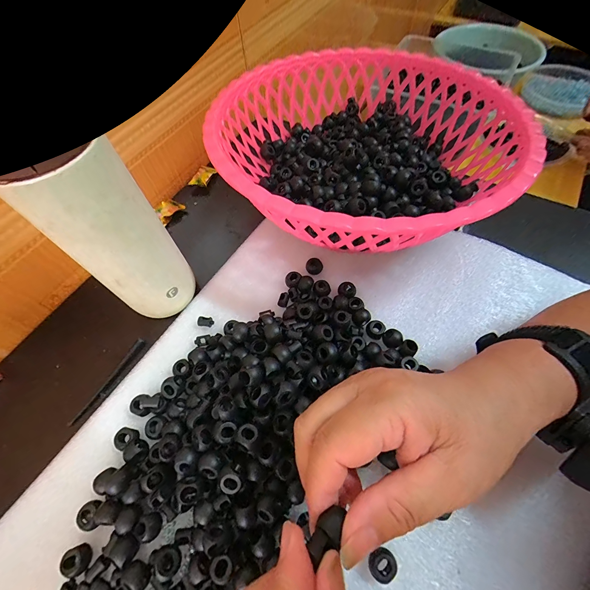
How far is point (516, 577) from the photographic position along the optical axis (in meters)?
0.19

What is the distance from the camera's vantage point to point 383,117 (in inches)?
14.79

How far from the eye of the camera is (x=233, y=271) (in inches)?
12.52

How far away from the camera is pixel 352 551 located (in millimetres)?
120

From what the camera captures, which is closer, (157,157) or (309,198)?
(309,198)

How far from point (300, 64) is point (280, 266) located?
0.850 ft

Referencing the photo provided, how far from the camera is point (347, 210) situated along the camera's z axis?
287 millimetres

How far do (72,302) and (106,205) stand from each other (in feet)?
0.70

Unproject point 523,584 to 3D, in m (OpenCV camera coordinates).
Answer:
(0.148, 0.188, 0.190)

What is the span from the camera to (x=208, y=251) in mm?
355

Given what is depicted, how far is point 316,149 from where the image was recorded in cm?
35.0

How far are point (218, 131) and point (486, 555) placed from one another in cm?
40.1

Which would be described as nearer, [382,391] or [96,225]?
[382,391]

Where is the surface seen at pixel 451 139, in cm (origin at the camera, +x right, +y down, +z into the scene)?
(18.7, -18.5, 35.0)

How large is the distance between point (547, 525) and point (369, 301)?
0.667 feet

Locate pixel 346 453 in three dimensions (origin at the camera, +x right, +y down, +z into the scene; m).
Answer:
(0.023, 0.070, 0.130)

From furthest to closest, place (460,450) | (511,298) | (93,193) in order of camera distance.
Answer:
(511,298), (93,193), (460,450)

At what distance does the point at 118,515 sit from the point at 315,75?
1.615ft

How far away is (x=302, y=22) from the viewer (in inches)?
17.95

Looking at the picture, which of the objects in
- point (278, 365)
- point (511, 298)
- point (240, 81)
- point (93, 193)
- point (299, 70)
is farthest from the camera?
point (299, 70)

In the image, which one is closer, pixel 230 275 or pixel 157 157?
pixel 230 275

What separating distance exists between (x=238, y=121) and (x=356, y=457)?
346 millimetres

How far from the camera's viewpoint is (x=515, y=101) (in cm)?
28.3
